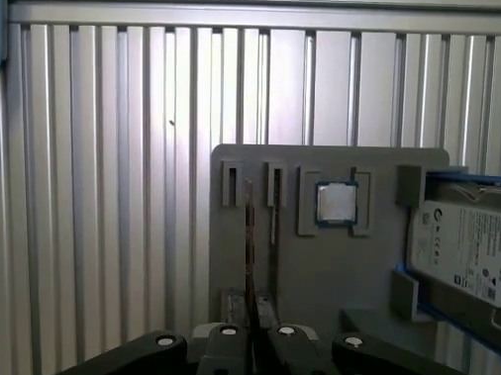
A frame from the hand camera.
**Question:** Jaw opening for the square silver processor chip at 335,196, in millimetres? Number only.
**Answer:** 33

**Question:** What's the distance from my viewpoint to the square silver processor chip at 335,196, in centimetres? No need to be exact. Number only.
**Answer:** 32

